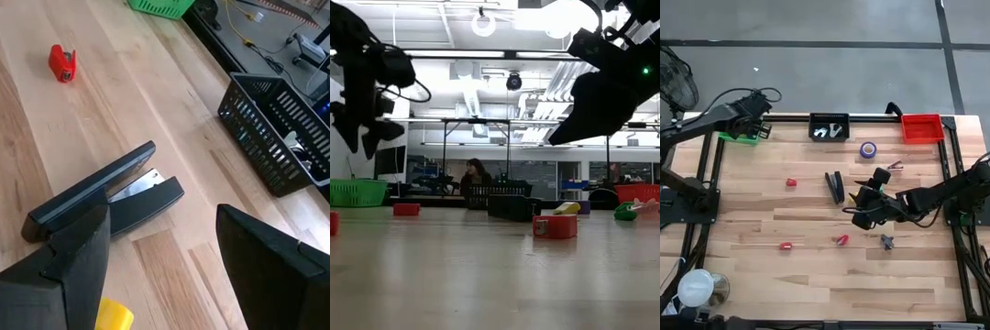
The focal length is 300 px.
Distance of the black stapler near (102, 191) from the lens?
0.206 m
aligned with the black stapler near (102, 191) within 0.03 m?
no
